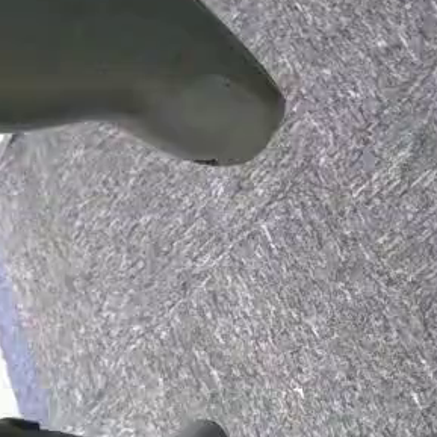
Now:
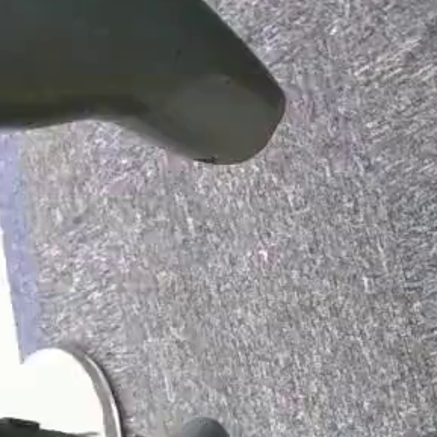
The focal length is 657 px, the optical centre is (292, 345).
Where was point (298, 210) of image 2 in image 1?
[326, 340]
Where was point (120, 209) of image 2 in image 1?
[139, 376]
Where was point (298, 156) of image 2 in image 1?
[313, 286]
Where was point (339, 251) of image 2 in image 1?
[379, 372]
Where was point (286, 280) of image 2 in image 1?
[329, 413]
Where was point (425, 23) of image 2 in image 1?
[412, 133]
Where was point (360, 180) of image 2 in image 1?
[384, 296]
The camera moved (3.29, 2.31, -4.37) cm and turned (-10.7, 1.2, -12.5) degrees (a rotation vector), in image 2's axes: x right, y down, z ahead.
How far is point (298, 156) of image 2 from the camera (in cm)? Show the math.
Match in image 1: (313, 286)
Lens distortion: small
Corrected for the turn = (313, 286) rotated by (10.7, -1.2, 12.5) degrees = (326, 165)
Shift in x = 326 − 298 = 28 px
Pixels from centre = 326 − 292 = 34 px
Depth = (focal length × move right − pixels from centre × move ahead) ÷ shift = (657 × 3.29 − 34 × (-4.37)) ÷ 28 = (2161.53 − (-148.58)) ÷ 28 = 2310.11 ÷ 28 = 82.5 cm
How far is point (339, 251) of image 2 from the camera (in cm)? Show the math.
Match in image 1: (379, 372)
Lens distortion: small
Corrected for the turn = (379, 372) rotated by (10.7, -1.2, 12.5) degrees = (371, 267)
Shift in x = 371 − 339 = 32 px
Pixels from centre = 371 − 292 = 79 px
Depth = (focal length × move right − pixels from centre × move ahead) ÷ shift = (657 × 3.29 − 79 × (-4.37)) ÷ 32 = (2161.53 − (-345.23)) ÷ 32 = 2506.76 ÷ 32 = 78.3 cm
